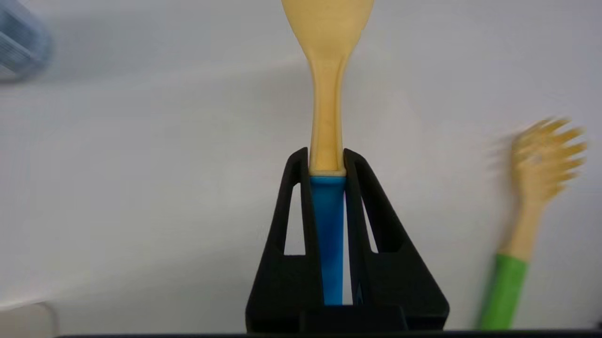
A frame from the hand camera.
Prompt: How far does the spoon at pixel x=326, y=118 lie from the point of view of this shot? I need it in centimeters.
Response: 11.7 cm

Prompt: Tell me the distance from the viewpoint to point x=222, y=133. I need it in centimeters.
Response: 20.3 cm

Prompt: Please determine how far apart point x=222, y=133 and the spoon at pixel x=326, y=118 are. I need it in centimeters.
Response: 10.7 cm

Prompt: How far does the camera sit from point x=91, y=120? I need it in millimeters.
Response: 197 mm

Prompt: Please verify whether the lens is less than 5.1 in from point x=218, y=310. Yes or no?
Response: no

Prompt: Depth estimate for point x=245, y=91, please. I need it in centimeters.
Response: 21.0 cm

